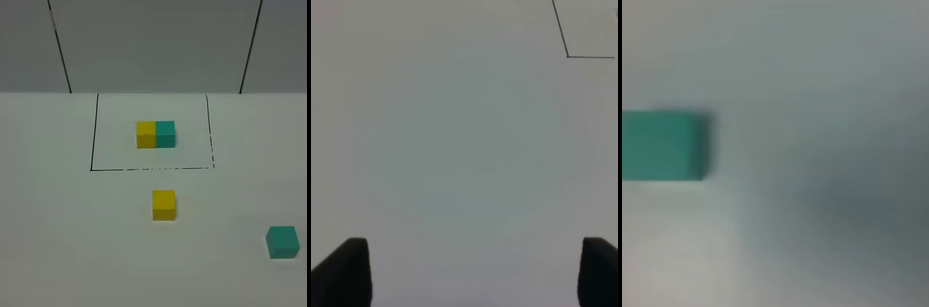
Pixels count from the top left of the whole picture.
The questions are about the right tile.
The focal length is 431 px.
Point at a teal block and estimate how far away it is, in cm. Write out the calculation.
Location: (660, 144)
Edges: (663, 110), (663, 180)
Span in the image = 180 - 110 = 70 px
Actual span ~ 4.3 cm
Distance from the camera = focal length * actual span / span in the image = 431 * 4.3 / 70 = 26.5 cm
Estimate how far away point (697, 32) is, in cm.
30.2
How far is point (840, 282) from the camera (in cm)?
27.7
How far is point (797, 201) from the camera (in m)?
0.284
